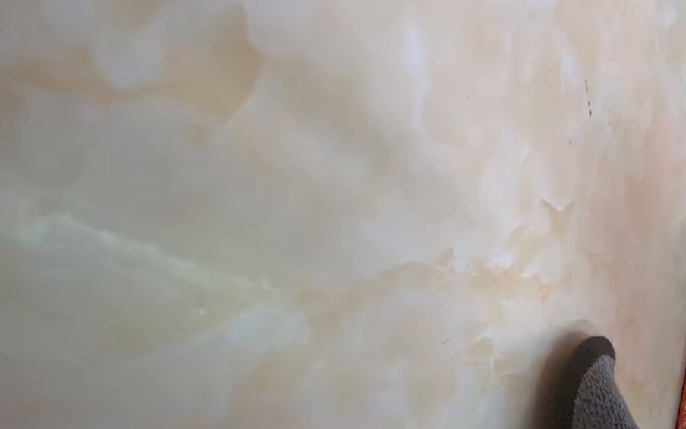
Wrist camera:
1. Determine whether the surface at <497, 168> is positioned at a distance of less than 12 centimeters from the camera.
No.
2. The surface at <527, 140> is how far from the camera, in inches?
Looks like 6.7 inches.
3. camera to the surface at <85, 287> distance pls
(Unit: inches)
3.6 inches.
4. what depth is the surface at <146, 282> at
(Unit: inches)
I'd say 3.8 inches.
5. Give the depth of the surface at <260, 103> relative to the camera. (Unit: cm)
Roughly 10.8 centimeters.
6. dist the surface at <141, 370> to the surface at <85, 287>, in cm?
1.6 centimeters
